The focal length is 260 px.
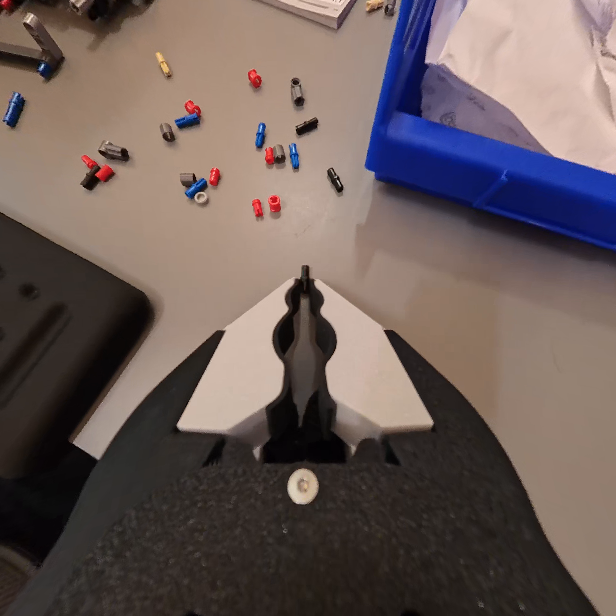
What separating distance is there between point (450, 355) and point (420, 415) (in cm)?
9.7

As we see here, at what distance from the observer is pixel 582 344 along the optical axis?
0.492ft

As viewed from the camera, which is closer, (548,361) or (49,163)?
(548,361)

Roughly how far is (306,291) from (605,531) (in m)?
0.191

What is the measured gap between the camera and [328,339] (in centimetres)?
9.9

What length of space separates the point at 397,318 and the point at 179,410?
0.122 m

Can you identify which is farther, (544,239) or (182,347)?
(544,239)

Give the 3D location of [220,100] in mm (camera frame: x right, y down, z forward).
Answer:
(-62, -147, 184)

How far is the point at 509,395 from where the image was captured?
143 mm

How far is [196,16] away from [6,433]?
0.299 metres

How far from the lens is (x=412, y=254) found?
16.1 centimetres

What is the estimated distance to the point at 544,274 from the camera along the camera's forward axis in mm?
160

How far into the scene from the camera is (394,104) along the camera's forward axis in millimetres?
119

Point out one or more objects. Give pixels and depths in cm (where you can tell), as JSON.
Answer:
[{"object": "small black pin", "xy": [304, 273]}, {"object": "scattered pins", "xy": [260, 136], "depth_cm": 17.2}]

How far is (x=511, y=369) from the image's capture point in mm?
146

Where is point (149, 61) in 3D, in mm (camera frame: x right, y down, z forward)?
(-117, -182, 190)

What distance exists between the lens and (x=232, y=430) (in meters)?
0.063
